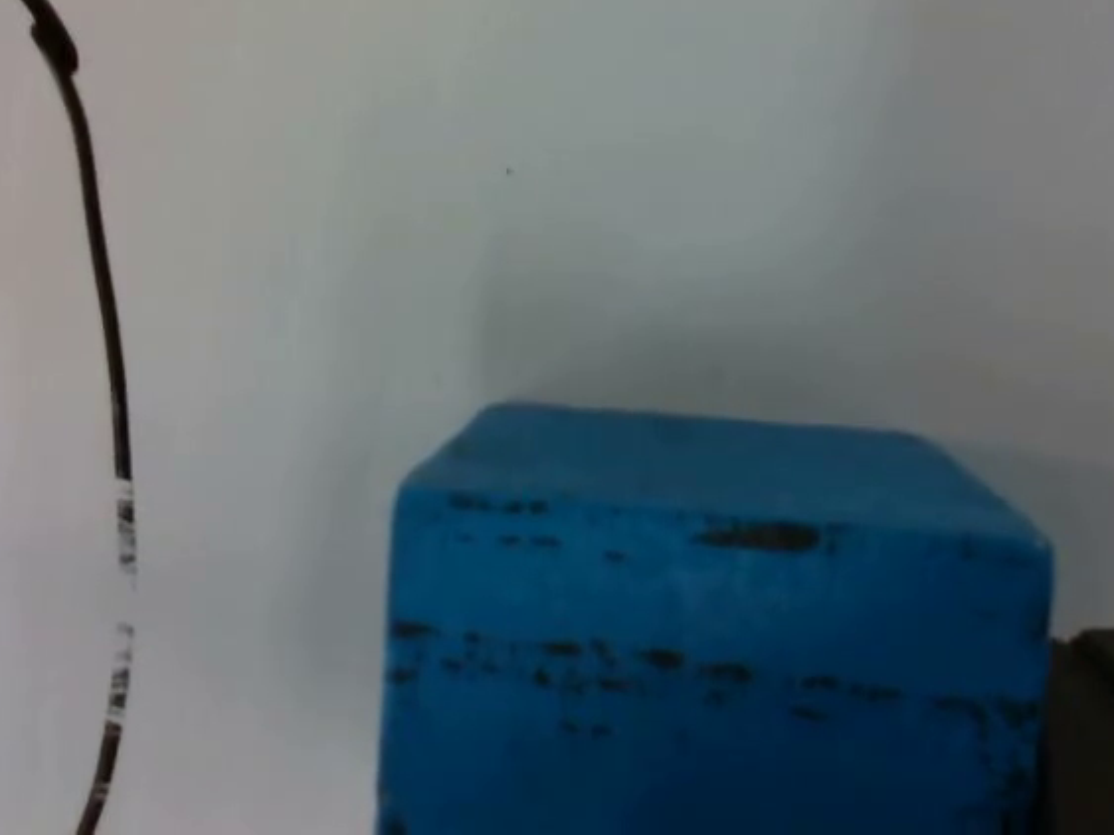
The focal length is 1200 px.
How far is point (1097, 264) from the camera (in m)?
0.139
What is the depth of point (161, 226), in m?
0.148
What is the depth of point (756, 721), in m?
0.095
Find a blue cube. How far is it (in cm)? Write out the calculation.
Location: (711, 624)
Endpoints: (388, 617), (1046, 641)
Size in the image = √((1046 - 388)² + (641 - 617)²) = 658 px
Actual size ≈ 5.1 cm
Depth = focal length · actual size / size in the image = 1200 · 5.1 / 658 = 9.3 cm
